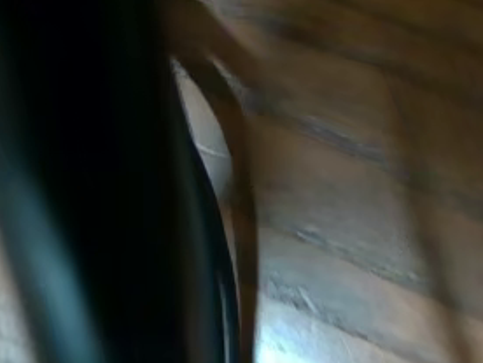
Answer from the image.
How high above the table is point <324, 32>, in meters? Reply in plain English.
Point <324, 32> is 0.000m above the table.
